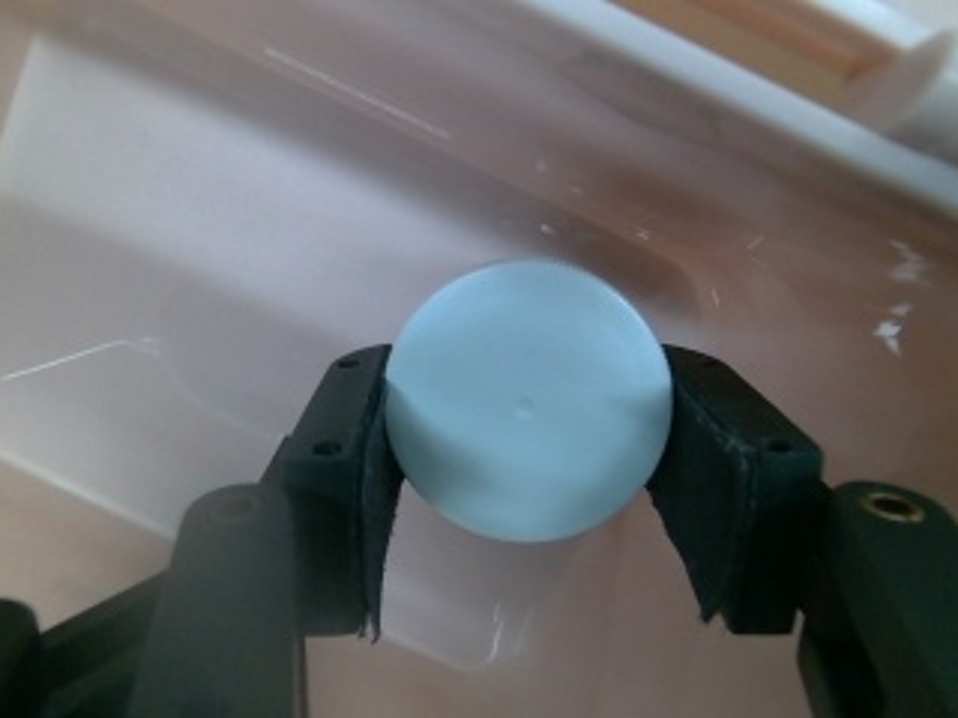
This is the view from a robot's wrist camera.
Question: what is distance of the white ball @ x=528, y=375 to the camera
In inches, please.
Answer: 3.5 inches

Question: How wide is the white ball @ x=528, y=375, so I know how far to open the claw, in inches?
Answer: 1.6 inches

